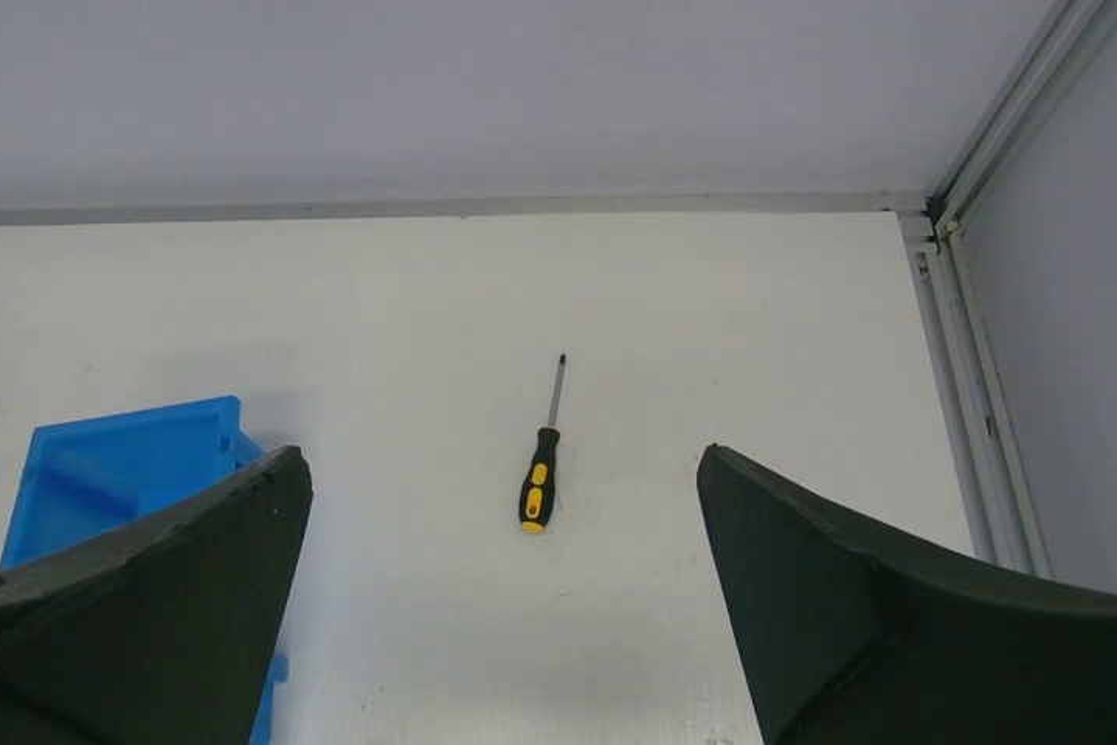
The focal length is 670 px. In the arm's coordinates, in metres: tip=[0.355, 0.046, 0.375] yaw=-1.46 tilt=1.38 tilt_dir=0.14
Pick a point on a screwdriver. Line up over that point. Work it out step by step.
Screwdriver: at (540, 481)
Spot straight below the gripper: (574, 653)
Gap right in the image ≈ -0.018 m
Gap up in the image ≈ 0.118 m
Image right, in the arm's axes = (cos(yaw), sin(yaw)) = (cos(-1.46), sin(-1.46)) = (0.111, -0.994)
Image up, in the arm's axes = (-sin(yaw), cos(yaw)) = (0.994, 0.111)
Move = gap right × image right + gap up × image up = -0.018 × (0.111, -0.994) + 0.118 × (0.994, 0.111) = (0.115, 0.031) m
Goal = tip + move = (0.355, 0.046) + (0.115, 0.031) = (0.470, 0.077) m
Distance to move = √(0.115² + 0.031²) = 0.119 m
Lined up before moving (within 0.02 m)? 0.119 ≥ 0.02, so no
